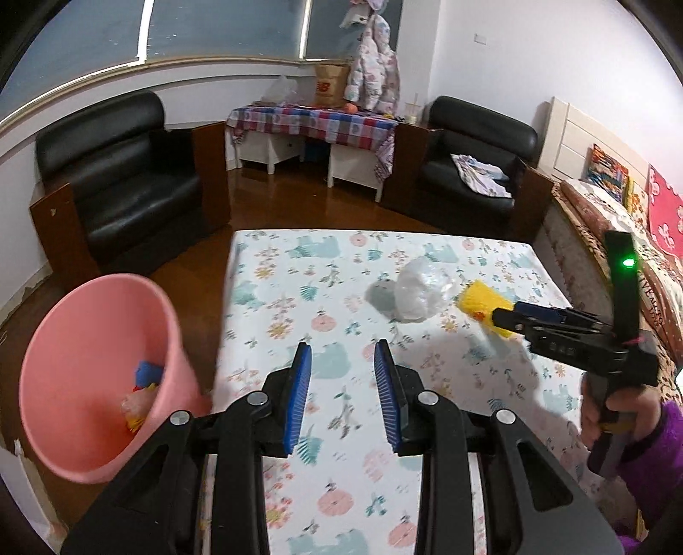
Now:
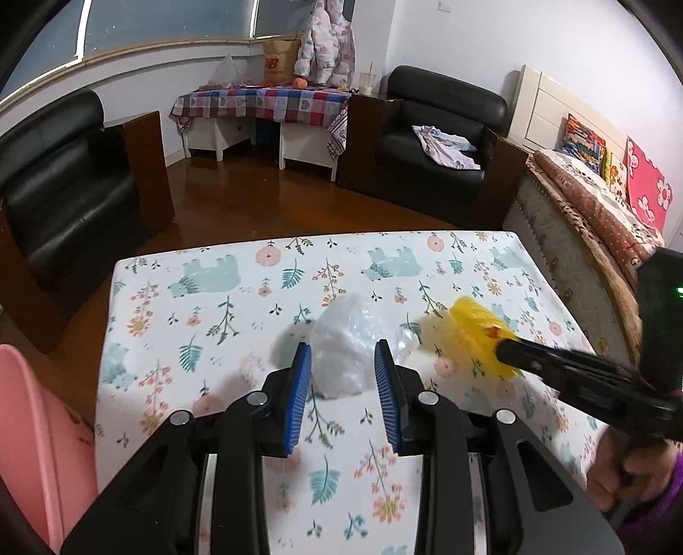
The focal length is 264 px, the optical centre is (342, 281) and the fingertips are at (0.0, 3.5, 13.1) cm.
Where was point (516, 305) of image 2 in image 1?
[525, 290]
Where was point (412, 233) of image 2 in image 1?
[451, 236]
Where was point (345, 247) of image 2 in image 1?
[407, 240]
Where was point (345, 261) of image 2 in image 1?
[408, 249]
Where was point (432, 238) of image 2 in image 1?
[466, 241]
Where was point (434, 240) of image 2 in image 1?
[467, 242]
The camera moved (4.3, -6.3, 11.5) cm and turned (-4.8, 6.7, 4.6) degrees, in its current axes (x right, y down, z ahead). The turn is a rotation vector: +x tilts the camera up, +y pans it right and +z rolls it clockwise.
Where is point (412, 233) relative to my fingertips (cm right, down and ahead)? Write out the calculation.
Same point in image 1: (451, 236)
Lens distortion: too large to triangulate
Estimated depth ≈ 29.2 cm
Right of the camera ≈ 7.9 cm
Down from the camera ≈ -5.5 cm
From the fingertips = (right, down, depth) - fingertips = (7.9, -5.5, 29.2) - (0.0, 3.5, 13.1) = (7.9, -9.0, 16.1) cm
If I closed now, would that point be between the fingertips? no
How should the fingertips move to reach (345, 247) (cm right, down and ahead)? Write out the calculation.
Same point in image 1: (407, 240)
Lens distortion: small
Corrected for the turn = (407, 240) rotated by (4.8, -6.7, -4.6) degrees = (372, 214)
Shift in y = 214 - 247 = -33 px
Pixels from centre = 214 - 281 = -67 px
Depth = (focal length × move down - pixels from centre × move ahead) / shift = (264 × (-6.3) - (-67) × 11.5) / (-33) = (-1663.2 - (-770.5)) / (-33) = -892.7 / (-33) = 27.1 cm
Right of the camera = (x - centre x) × depth / focal length = (345 - 342) × 27.1 / 264 = 0.3 cm
Down from the camera = (y - centre y) × depth / focal length = (247 - 281) × 27.1 / 264 = -3.5 cm
From the fingertips = (right, down, depth) - fingertips = (0.3, -3.5, 27.1) - (0.0, 3.5, 13.1) = (0.3, -7.0, 14.0) cm
If I closed now, would that point be between the fingertips? no
